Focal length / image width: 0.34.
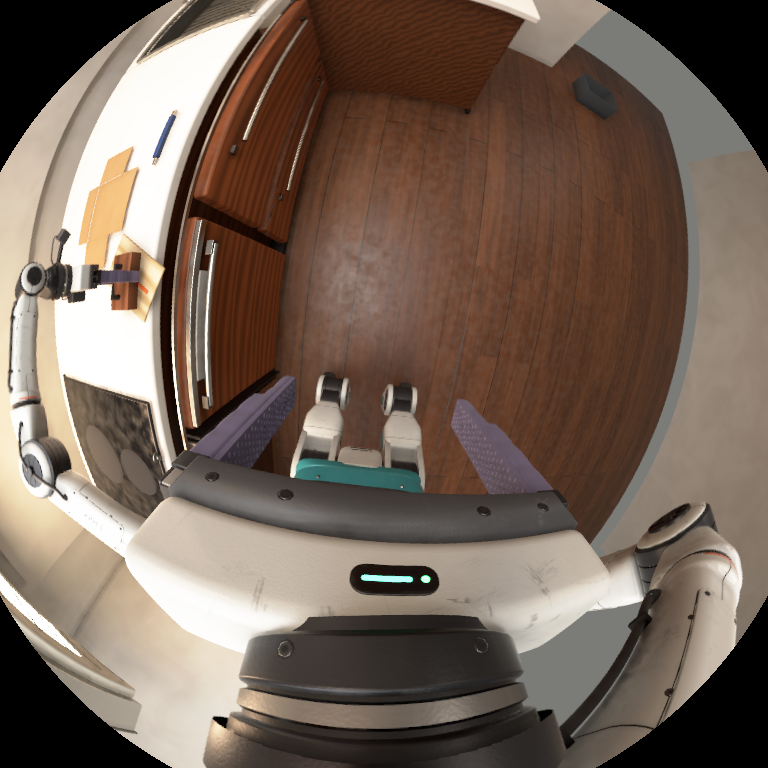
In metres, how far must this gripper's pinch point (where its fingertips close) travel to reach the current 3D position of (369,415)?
1.289

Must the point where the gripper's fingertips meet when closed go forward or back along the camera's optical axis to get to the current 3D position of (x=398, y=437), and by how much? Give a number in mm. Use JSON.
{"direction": "forward", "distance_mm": 601}

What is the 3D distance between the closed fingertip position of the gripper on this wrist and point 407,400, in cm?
75.4

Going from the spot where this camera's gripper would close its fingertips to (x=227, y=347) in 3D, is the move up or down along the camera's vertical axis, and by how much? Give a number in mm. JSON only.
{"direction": "up", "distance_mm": 136}

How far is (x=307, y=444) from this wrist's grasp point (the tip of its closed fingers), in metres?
0.660

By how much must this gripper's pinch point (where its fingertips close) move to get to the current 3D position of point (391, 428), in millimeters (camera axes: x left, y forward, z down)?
(-30, 620, 126)

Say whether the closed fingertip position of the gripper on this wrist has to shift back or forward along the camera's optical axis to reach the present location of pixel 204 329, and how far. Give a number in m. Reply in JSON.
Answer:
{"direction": "forward", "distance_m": 0.361}

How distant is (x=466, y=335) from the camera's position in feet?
4.467

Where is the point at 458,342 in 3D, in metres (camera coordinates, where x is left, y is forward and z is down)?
(-0.401, 1.372, -0.223)

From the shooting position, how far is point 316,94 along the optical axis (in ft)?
2.186

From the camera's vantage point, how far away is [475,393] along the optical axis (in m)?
1.464

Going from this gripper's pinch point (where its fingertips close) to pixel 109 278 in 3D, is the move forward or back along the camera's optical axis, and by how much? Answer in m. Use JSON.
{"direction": "forward", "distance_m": 0.076}

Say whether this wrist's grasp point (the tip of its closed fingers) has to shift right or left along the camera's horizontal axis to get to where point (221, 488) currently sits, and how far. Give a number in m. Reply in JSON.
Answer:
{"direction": "left", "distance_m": 0.039}

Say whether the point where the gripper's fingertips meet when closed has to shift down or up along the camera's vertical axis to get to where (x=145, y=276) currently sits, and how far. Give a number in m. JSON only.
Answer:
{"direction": "up", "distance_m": 0.255}

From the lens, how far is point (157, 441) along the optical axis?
1.667ft

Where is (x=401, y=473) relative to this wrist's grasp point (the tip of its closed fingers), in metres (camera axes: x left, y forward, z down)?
(-0.050, 0.428, 0.210)

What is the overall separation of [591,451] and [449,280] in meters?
1.798

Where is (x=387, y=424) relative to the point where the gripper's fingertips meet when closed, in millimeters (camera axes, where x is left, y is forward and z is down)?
(-18, 637, 116)

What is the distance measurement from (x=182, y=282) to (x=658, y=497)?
4065mm

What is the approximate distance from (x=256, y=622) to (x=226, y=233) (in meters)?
0.866
